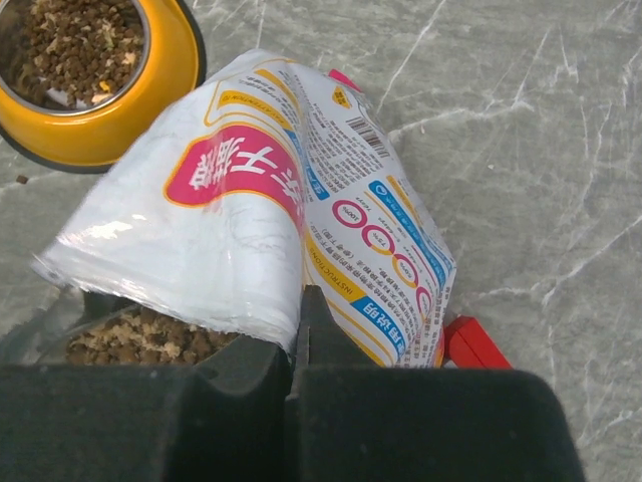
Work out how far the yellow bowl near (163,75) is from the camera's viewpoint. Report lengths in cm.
The camera's distance to the yellow bowl near (163,75) comes out to 39.2cm.
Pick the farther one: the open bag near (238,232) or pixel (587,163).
Checking the open bag near (238,232) against pixel (587,163), the farther from the camera turns out to be pixel (587,163).
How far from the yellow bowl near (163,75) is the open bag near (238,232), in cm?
The distance of the open bag near (238,232) from the yellow bowl near (163,75) is about 32.1cm.
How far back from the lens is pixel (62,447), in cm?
The depth of pixel (62,447) is 3.0cm.
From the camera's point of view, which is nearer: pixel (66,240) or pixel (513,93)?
Between pixel (66,240) and pixel (513,93), the one more in the foreground is pixel (66,240).
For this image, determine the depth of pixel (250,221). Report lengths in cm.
The camera sees pixel (250,221) at a depth of 13.3cm.
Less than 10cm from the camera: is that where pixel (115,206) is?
no
